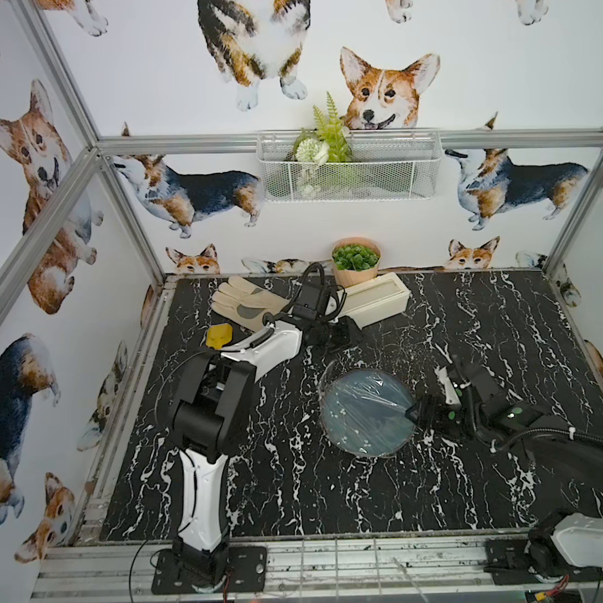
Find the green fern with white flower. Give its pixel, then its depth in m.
(324, 141), 0.836 m
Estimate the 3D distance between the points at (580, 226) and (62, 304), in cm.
125.9
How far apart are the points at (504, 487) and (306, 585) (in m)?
0.434
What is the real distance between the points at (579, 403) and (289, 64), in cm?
99.0
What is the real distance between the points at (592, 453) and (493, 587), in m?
0.381
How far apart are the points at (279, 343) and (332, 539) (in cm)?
41.6
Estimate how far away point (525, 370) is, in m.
1.024
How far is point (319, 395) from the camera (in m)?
0.975
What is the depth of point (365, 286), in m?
1.108
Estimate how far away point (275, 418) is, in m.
0.951
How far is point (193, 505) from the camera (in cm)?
60.4
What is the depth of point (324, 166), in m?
0.856
